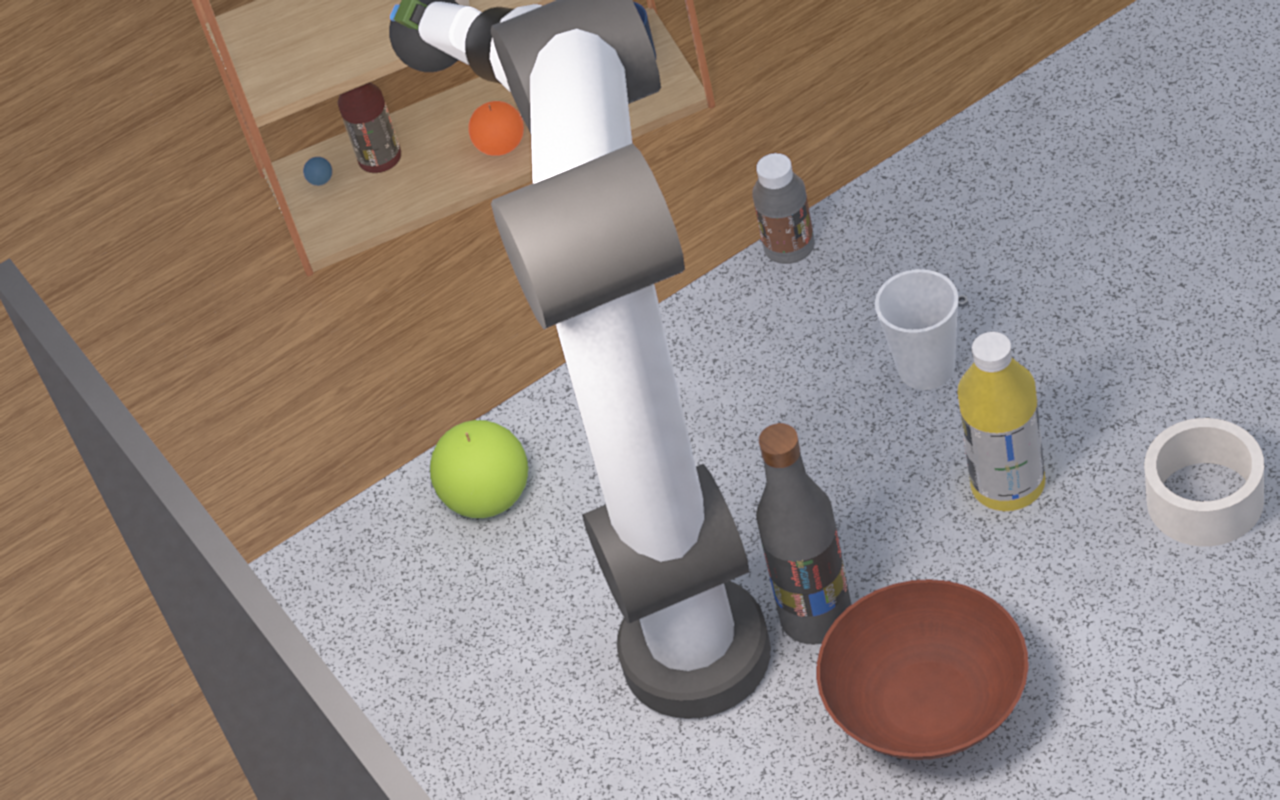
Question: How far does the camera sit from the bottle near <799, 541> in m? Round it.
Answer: 2.2 m

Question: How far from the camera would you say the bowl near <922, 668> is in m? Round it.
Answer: 2.3 m

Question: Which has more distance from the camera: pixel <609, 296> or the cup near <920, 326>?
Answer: The cup near <920, 326>

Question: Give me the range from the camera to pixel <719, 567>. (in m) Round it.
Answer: 2.2 m

